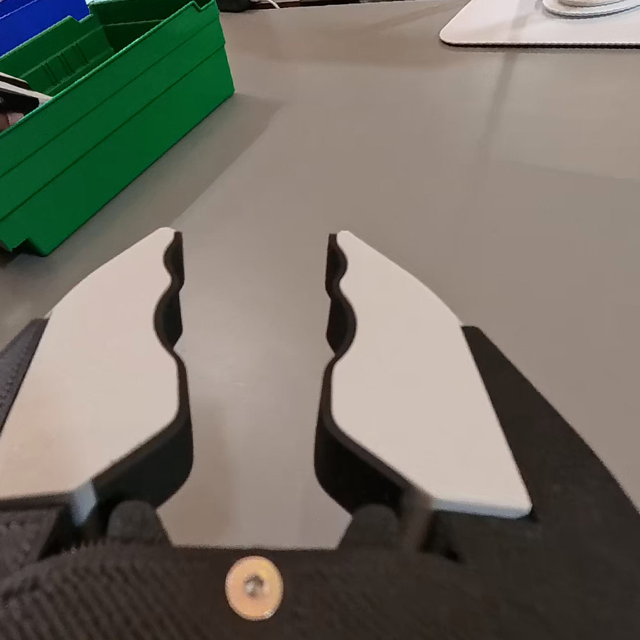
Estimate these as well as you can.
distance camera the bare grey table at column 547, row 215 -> Approximately 279 millimeters.
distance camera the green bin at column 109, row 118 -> Approximately 352 millimeters.
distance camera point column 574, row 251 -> Approximately 260 millimeters.
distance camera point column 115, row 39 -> Approximately 502 millimeters.
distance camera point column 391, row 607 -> Approximately 55 millimeters.
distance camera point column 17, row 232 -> Approximately 326 millimeters.
